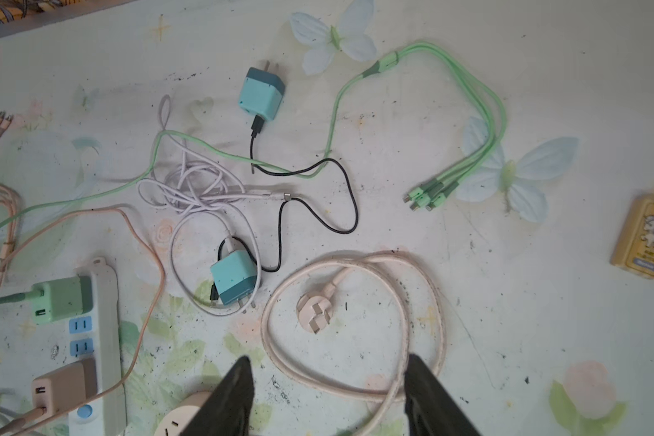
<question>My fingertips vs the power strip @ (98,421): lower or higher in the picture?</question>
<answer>higher</answer>
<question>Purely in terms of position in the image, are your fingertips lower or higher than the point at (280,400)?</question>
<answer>higher</answer>
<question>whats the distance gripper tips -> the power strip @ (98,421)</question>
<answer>38.6 centimeters</answer>
